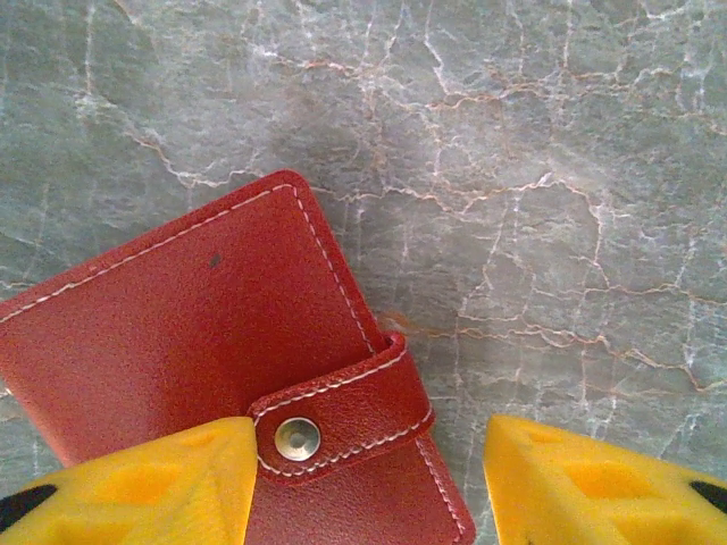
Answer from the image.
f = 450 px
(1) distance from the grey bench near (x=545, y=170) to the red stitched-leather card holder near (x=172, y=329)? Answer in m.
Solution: 0.090 m
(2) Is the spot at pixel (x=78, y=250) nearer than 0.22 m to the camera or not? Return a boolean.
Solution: True
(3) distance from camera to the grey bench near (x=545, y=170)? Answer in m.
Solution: 0.104 m
